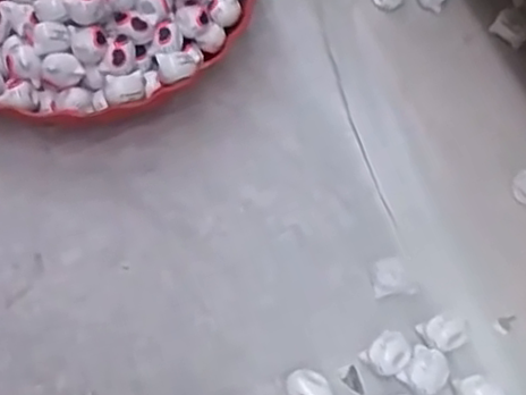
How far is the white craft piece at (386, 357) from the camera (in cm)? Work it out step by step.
Edges: (405, 337), (373, 371)
Real size ≈ 2.6 cm
Apparent size = sqrt((405 - 373)^2 + (371 - 337)^2) = 47 px
Focal length ≈ 730 px
Depth = focal length * real size / apparent size = 730 * 2.6 / 47 = 40.4 cm
